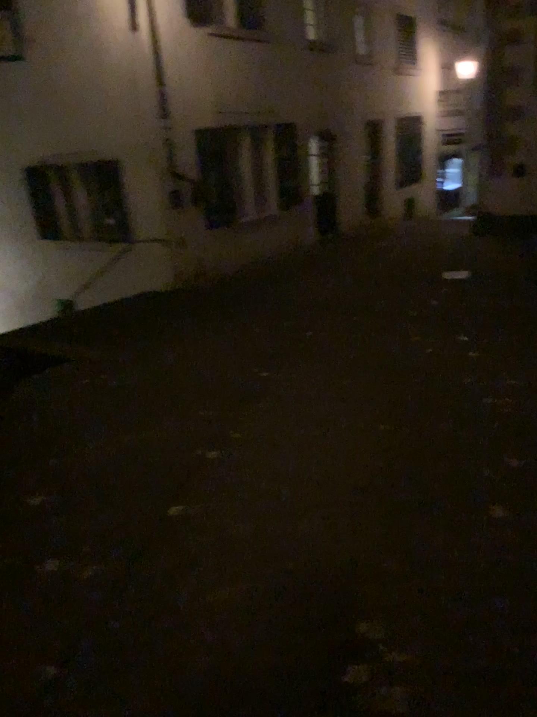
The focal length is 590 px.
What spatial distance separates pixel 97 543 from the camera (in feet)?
9.75

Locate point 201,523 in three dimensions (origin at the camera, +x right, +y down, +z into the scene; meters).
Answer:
(-0.34, 0.90, 3.09)

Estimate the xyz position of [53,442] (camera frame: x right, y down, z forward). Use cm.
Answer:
(-157, 67, 434)

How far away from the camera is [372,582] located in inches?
95.8

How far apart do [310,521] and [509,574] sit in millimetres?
977

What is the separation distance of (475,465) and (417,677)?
5.35 feet

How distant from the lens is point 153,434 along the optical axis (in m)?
4.43

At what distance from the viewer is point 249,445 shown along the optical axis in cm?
409

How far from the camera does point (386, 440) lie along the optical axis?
387cm

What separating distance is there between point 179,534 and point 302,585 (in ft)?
2.61

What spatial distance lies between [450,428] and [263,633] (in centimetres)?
216

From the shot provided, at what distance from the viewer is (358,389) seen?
194 inches

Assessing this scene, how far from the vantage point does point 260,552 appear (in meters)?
2.77

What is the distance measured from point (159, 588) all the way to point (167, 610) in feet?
0.57

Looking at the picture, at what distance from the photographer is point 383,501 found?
3.10 metres

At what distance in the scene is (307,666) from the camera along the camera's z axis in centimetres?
202

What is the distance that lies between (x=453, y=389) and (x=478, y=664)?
9.43 ft

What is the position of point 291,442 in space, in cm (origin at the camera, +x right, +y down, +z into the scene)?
(16, 63, 405)
